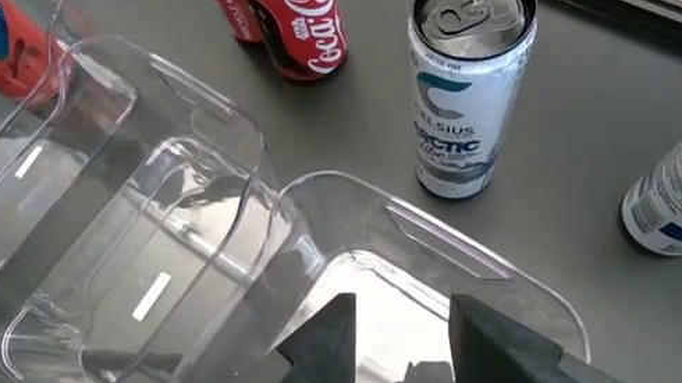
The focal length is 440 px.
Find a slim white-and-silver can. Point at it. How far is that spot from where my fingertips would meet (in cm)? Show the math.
Where the fingertips would meet: at (405, 304), depth ≈ 10.9 cm
Slim white-and-silver can: at (473, 95), depth ≈ 20.7 cm
Forward = object depth − fingertip depth = 20.7 − 10.9 = 9.8 cm
Right of the fingertips ≈ 4.2 cm
Down from the fingertips ≈ -8.2 cm
Distance = √(forward² + right² + down²) = √(9.8² + 4.2² + (-8.2)²) = 13.5 cm
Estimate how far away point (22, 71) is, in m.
0.38
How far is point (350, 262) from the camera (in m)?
0.32
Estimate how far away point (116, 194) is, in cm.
36.9
